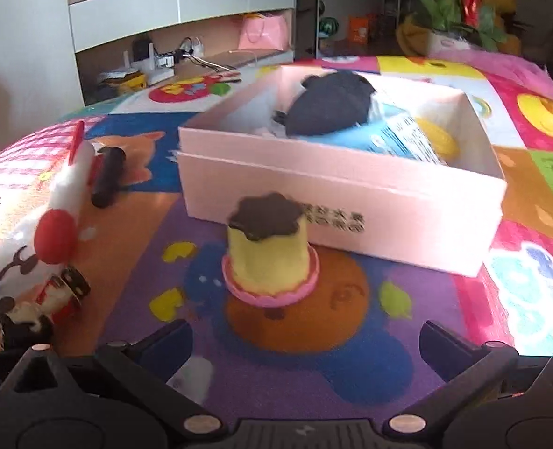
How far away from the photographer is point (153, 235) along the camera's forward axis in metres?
0.232

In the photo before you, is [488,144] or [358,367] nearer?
[358,367]

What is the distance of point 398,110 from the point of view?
23.7 cm

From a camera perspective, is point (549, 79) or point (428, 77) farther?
point (549, 79)

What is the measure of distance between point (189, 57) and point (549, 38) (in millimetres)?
3672

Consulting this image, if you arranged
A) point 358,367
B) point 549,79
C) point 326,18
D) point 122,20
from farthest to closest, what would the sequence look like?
1. point 326,18
2. point 122,20
3. point 549,79
4. point 358,367

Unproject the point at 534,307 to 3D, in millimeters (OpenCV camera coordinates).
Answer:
(160, 51, 169)

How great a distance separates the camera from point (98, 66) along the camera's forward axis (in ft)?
4.486

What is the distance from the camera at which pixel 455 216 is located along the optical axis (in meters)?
0.170

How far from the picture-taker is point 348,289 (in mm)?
189

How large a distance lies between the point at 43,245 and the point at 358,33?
4.428 m

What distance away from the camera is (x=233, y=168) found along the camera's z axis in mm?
205

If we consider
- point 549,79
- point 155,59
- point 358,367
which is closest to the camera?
point 358,367

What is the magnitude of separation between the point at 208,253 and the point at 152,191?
0.328 feet

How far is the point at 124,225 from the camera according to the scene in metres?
0.244

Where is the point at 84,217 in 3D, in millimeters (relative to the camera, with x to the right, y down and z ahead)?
(-157, -7, 254)

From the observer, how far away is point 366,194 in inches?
7.22

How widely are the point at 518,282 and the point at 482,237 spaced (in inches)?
2.11

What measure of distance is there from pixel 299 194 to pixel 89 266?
0.146 m

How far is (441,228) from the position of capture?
0.178 metres

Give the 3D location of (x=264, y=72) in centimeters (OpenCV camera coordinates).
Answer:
(-2.3, -24.6, 52.6)

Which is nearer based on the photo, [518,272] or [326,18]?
[518,272]

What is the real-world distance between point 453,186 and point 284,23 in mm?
2350
